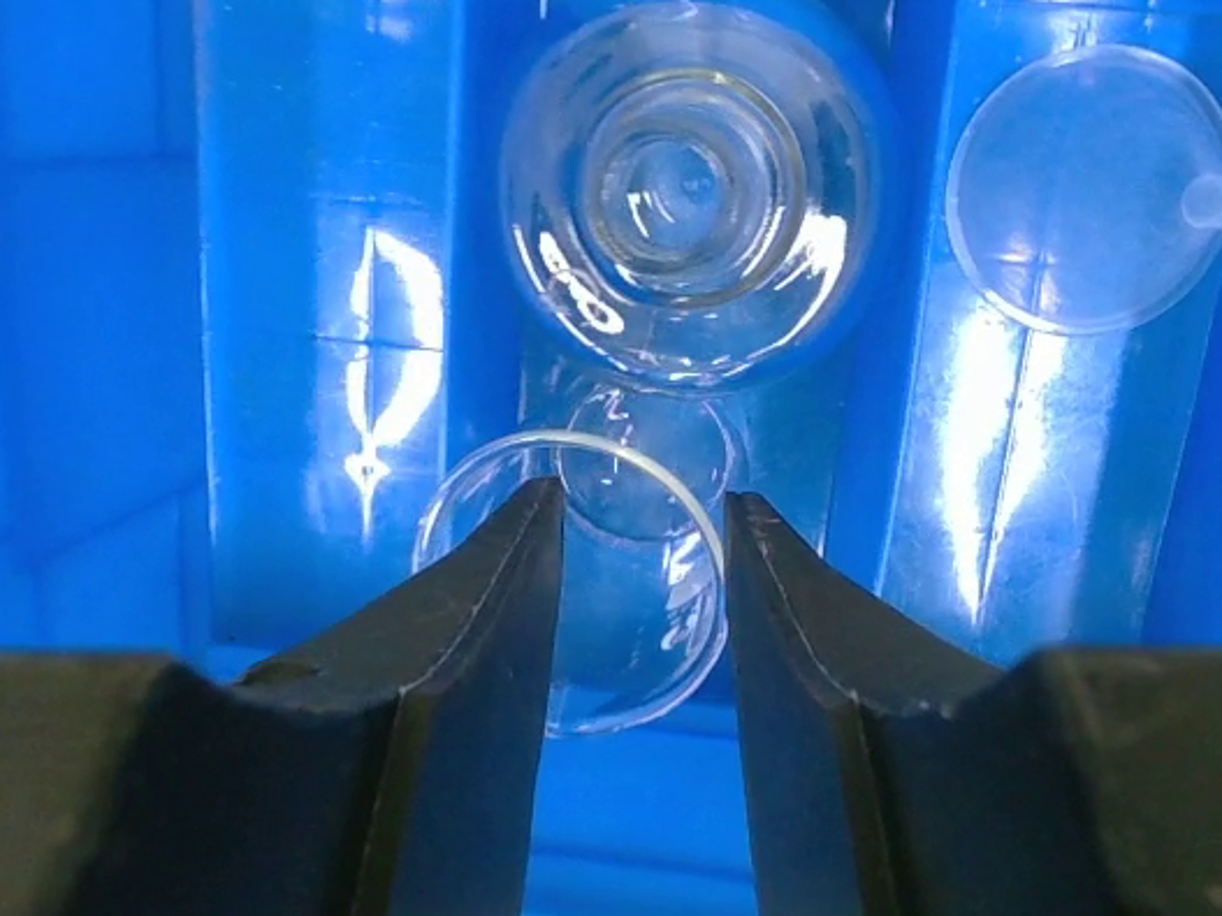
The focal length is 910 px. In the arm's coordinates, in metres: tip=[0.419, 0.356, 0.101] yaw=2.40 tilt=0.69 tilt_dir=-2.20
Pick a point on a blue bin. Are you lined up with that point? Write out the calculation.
Blue bin: pixel (216, 75)
Spot straight below the gripper: (670, 422)
Offset right in the picture: about -0.108 m
Offset up in the picture: about 0.081 m
Picture right, in the arm's axes = (cos(yaw), sin(yaw)) = (cos(2.40), sin(2.40)) = (-0.737, 0.675)
Picture up, in the arm's axes = (-sin(yaw), cos(yaw)) = (-0.675, -0.737)
Move = offset right * picture right + offset up * picture up = -0.108 * (-0.737, 0.675) + 0.081 * (-0.675, -0.737) = (0.025, -0.133) m
Goal = tip + move = (0.419, 0.356) + (0.025, -0.133) = (0.444, 0.223) m
Distance to move = sqrt(0.025^2 + (-0.133)^2) = 0.135 m
Lined up (within 0.02 m)? 0.135 >= 0.02, so no
